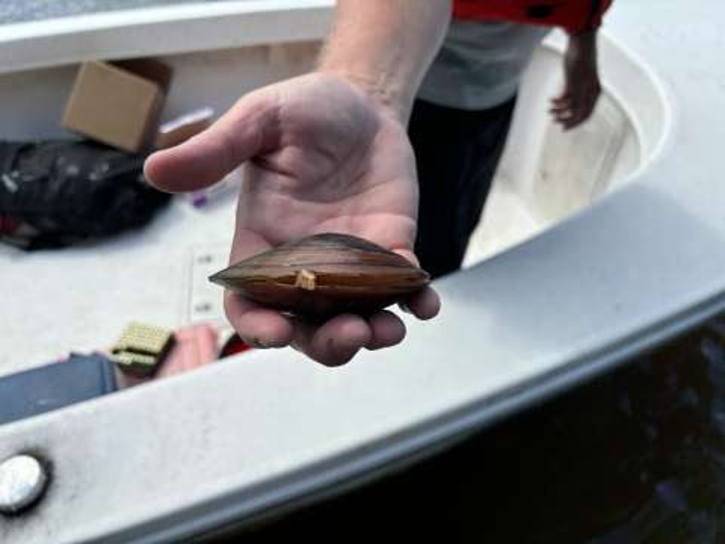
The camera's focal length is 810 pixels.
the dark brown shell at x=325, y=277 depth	45.5 centimeters.
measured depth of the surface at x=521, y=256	64.8 centimeters.
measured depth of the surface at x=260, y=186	55.3 centimeters.
